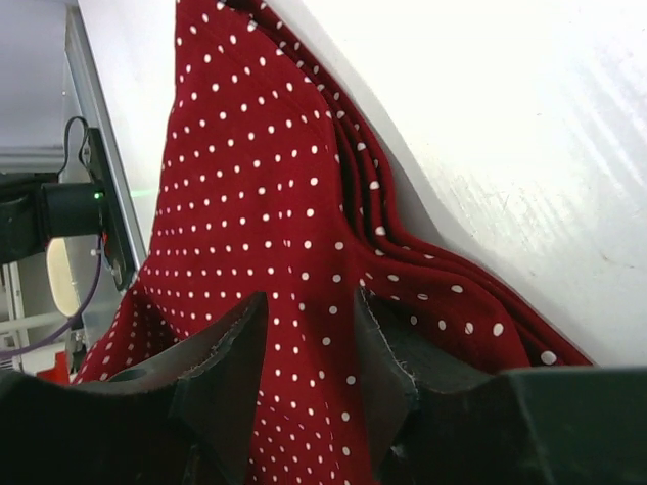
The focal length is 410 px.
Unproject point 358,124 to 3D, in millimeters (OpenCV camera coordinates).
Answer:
(11, -37, 125)

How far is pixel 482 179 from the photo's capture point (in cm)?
10.1

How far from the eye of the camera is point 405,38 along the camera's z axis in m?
0.111

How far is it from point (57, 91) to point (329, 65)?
2.297ft

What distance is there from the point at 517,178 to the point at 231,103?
0.121 meters

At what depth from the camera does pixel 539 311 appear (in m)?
0.096

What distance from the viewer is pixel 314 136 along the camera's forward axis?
0.138 meters

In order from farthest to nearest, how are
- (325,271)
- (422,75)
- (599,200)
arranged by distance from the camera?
(325,271), (422,75), (599,200)

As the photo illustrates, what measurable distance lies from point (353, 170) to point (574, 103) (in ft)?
0.198

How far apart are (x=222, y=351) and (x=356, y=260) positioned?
0.177 feet

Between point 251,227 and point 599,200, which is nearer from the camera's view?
point 599,200

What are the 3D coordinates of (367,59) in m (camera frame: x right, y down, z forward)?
(0.013, -0.055, 0.121)

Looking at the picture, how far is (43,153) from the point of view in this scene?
706mm

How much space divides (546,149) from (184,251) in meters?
0.186

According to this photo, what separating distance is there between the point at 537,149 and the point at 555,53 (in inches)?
0.79

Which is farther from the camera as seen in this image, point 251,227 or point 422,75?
point 251,227

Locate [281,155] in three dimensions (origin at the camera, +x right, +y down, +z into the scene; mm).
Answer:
(-16, -33, 154)

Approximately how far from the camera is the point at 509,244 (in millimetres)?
99

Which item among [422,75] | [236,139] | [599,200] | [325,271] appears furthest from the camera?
[236,139]

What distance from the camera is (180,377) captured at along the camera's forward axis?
7.0 cm

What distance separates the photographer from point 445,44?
103 mm

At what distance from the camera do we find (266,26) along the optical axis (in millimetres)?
150

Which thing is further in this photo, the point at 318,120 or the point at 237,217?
the point at 237,217
